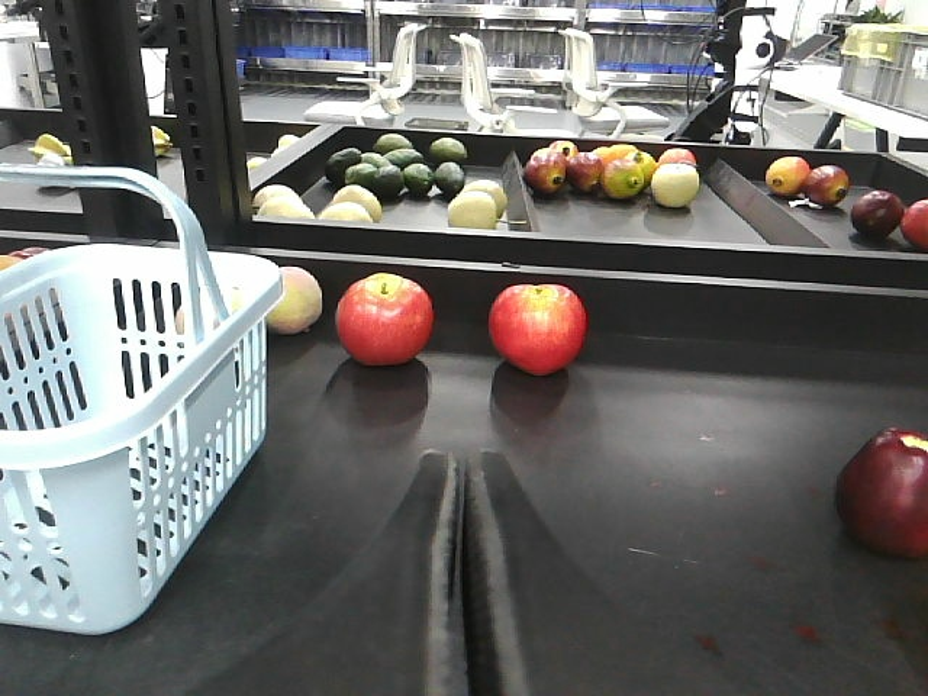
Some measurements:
Estimate the left/right move needed to align the gripper with the basket at pixel (x=142, y=399). I need it in centimetres.
15.9 centimeters to the left.
What's the forward offset of the basket at pixel (x=142, y=399) from the fingertips along the tool axis in centimetres?
About 23.0 centimeters.
